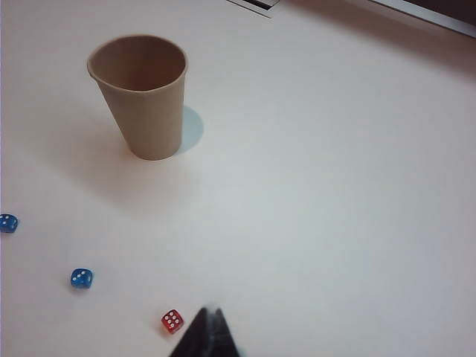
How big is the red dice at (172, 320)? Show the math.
Physical size ≈ 1.5 cm
Opposite edges: (166, 312), (179, 330)
Size in the image = √((179 − 166)² + (330 − 312)²) = 22 px
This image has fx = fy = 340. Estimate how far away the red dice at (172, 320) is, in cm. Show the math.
Distance = focal length × physical size ÷ size in the image = 340 × 1.5 ÷ 22 = 23.2 cm
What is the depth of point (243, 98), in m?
0.388
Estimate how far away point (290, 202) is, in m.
0.312
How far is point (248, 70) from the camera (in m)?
0.418
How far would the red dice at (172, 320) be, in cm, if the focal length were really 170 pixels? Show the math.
Distance = focal length × physical size ÷ size in the image = 170 × 1.5 ÷ 22 = 11.6 cm
